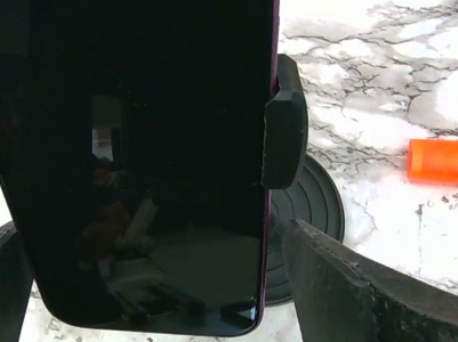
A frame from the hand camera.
Question: If the phone near (x=111, y=23) were in the middle of the frame, which direction, right or left, would the camera turn to put the orange highlighter near (x=436, y=160) there instead?
[A] left
[B] right
Answer: [B] right

Question: In a nearest-first ordering of the orange highlighter near (x=436, y=160) and the phone near (x=111, y=23) by distance from the camera, would placing the phone near (x=111, y=23) first be correct or wrong?
[A] correct
[B] wrong
Answer: [A] correct

Question: If I tell you to grab whichever is farther right in the image, which do you take, the orange highlighter near (x=436, y=160) or the phone near (x=111, y=23)?
[A] the phone
[B] the orange highlighter
Answer: [B] the orange highlighter

Question: In OpenGL-style texture coordinates with v = 0 at the bottom of the image, which has the greater v, the orange highlighter near (x=436, y=160) or the phone near (x=111, y=23)?
[A] the phone
[B] the orange highlighter
Answer: [A] the phone

Question: First claim: the phone near (x=111, y=23) is not nearer the camera than the orange highlighter near (x=436, y=160). Second claim: the orange highlighter near (x=436, y=160) is not nearer the camera than the phone near (x=111, y=23). Which is accurate, the first claim or the second claim?
[A] the second claim
[B] the first claim
Answer: [A] the second claim

